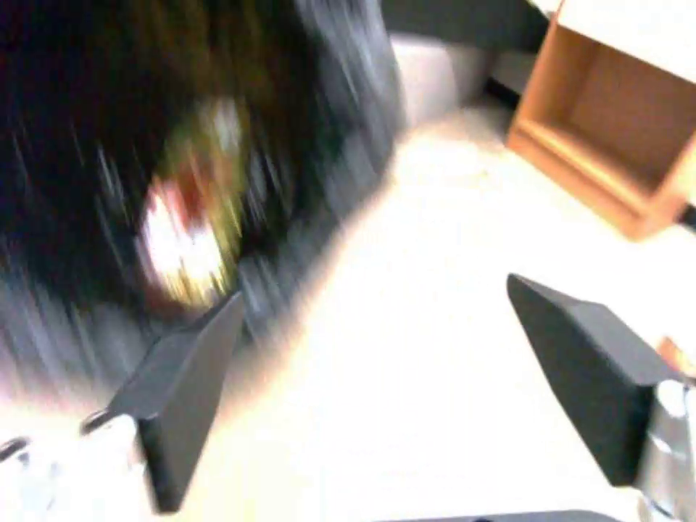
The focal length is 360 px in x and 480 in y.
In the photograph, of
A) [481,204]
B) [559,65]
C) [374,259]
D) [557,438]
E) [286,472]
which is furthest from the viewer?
[559,65]

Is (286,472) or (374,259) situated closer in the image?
(286,472)

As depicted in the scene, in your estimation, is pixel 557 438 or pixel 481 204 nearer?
pixel 557 438

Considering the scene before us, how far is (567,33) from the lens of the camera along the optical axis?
94.0 centimetres

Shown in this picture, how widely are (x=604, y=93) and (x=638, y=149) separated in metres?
0.17

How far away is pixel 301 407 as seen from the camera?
38.3 cm

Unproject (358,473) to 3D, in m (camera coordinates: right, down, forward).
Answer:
(0.011, 0.160, 0.351)

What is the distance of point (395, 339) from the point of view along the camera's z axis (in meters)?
0.48

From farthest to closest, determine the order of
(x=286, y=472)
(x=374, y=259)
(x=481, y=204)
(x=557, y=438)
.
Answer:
1. (x=481, y=204)
2. (x=374, y=259)
3. (x=557, y=438)
4. (x=286, y=472)

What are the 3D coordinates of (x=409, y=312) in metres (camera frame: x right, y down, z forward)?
(0.091, 0.060, 0.517)

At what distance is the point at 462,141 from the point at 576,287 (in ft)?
1.55

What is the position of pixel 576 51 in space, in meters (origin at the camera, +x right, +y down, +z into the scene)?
(0.650, -0.438, 1.000)

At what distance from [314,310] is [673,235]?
101.4 cm

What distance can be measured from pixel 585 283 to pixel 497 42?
0.56 metres

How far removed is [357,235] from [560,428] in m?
0.36

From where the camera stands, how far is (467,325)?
20.74 inches

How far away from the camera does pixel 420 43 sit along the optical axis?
2.703ft

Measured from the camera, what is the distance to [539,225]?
2.599 ft

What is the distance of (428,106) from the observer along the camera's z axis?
0.96 m

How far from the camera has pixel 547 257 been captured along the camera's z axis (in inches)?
27.82

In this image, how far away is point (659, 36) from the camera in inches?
29.71

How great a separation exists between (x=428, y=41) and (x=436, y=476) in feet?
2.40

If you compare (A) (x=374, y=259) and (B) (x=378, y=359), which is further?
(A) (x=374, y=259)
